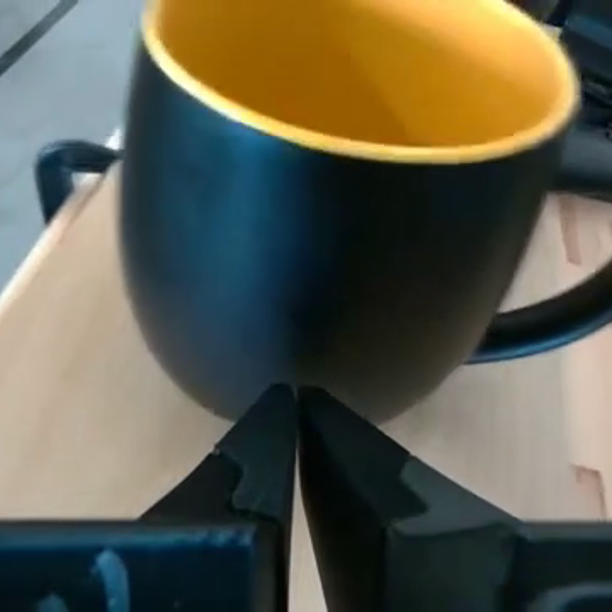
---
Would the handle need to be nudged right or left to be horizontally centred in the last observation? left
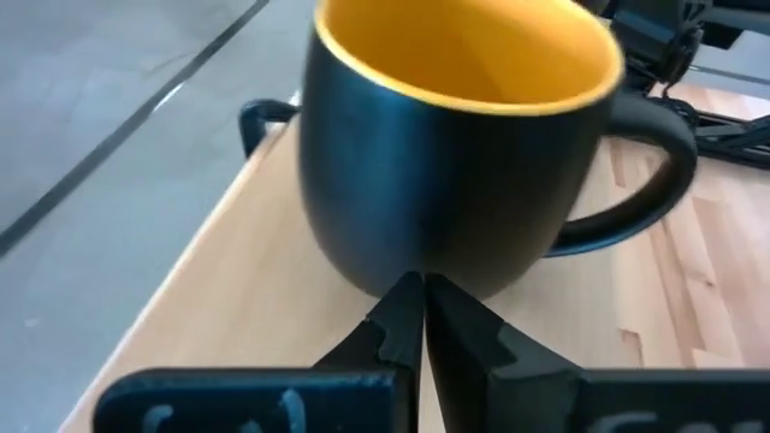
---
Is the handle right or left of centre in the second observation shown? right
